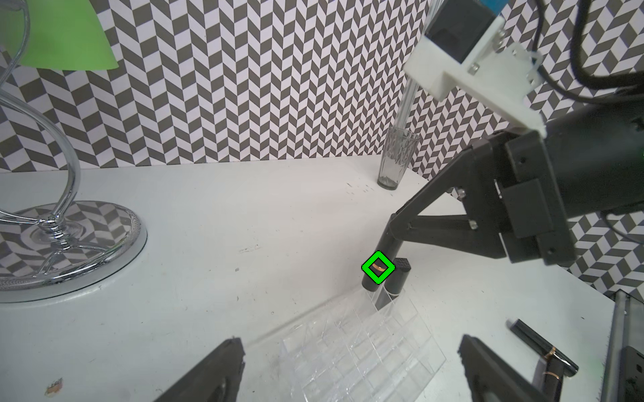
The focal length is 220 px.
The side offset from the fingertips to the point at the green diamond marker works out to 4.0 cm to the right.
